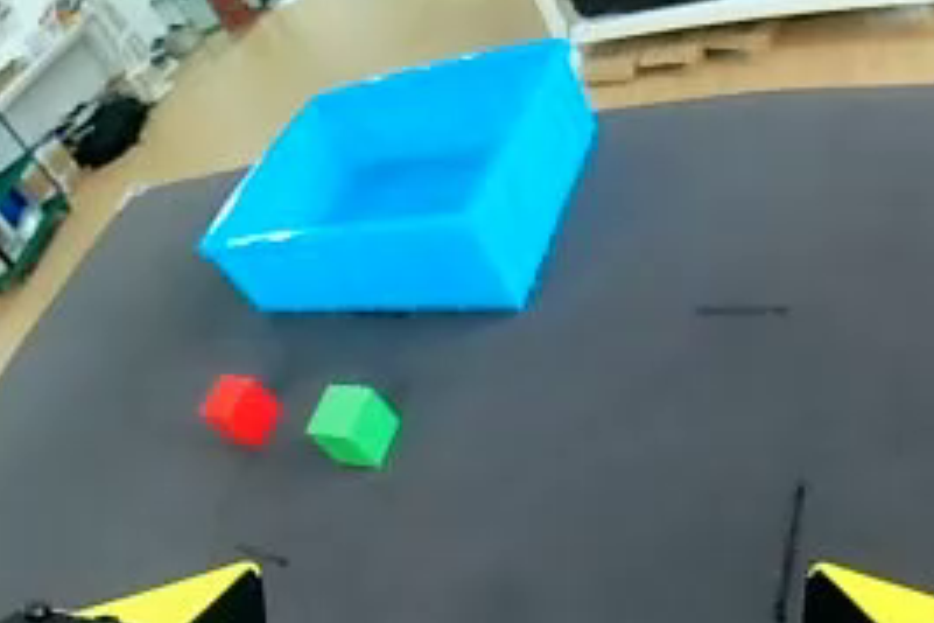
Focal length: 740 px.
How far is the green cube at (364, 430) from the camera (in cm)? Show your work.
Actual span ≈ 4.3 cm
Edge pixels: (317, 406), (392, 444)
Span in the image = √((392 − 317)² + (444 − 406)²) = 84 px
Depth = focal length × actual span / span in the image = 740 × 4.3 / 84 = 37.9 cm
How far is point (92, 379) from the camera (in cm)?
54.6
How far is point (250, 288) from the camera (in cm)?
47.2
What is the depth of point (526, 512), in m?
0.32
